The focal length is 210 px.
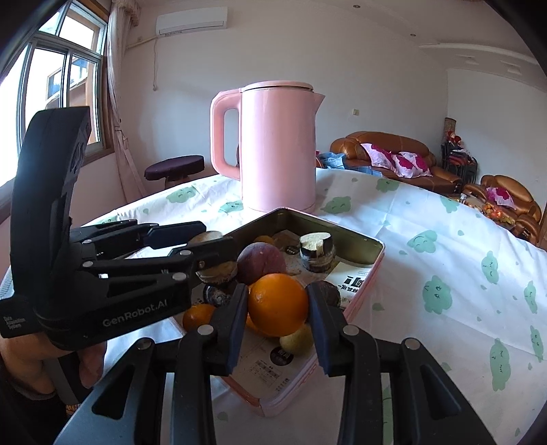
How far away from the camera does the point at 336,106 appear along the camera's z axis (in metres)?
2.283

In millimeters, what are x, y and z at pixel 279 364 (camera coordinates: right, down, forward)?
(3, 101, 144)

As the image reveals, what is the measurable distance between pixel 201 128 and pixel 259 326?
240.8cm

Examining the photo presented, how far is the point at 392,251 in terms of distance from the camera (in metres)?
0.269

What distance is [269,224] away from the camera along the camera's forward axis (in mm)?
274

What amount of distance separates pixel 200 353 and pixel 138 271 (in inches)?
2.32

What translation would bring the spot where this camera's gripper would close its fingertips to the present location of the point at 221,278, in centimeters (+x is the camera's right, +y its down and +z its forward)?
(-4.6, -0.1, 3.6)

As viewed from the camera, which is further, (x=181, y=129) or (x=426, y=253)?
(x=181, y=129)

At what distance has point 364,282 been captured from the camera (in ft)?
0.525

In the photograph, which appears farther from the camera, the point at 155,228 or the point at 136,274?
the point at 155,228

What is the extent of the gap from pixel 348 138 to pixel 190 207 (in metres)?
2.602

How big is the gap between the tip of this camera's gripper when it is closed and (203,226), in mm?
94

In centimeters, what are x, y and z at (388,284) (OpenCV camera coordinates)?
(13.1, 5.7, 21.5)

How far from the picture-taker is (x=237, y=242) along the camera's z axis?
0.768 ft

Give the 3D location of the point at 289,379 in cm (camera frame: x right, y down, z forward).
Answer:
(1.0, 10.8, 13.2)

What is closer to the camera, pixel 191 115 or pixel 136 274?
pixel 136 274

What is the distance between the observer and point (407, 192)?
0.337m

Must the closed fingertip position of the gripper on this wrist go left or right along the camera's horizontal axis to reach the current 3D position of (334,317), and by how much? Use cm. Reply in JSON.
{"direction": "right", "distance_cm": 2.5}

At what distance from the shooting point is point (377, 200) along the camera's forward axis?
0.356 meters

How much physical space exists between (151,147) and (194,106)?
0.669 metres

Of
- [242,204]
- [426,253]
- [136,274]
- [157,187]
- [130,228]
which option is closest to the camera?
[136,274]

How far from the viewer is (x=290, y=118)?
279mm

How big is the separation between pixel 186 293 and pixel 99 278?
0.045 metres

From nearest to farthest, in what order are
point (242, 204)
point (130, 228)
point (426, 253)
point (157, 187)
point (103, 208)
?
point (130, 228), point (426, 253), point (242, 204), point (103, 208), point (157, 187)

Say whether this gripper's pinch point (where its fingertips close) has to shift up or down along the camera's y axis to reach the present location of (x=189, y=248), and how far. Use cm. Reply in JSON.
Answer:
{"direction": "up", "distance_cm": 2.9}

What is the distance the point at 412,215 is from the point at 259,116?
1.002 feet

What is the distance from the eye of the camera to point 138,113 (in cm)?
166.5
